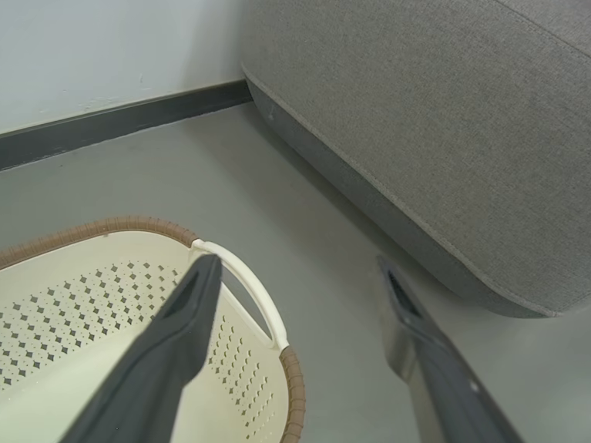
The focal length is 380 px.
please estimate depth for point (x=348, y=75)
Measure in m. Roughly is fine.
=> 0.43 m
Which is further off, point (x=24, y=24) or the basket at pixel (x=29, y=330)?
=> point (x=24, y=24)
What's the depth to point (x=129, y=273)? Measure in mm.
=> 325 mm
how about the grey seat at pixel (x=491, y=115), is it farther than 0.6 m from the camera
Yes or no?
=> no
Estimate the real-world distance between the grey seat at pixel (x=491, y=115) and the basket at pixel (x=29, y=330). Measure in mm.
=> 440 mm
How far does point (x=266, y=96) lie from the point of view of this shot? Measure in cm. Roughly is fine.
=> 53 cm
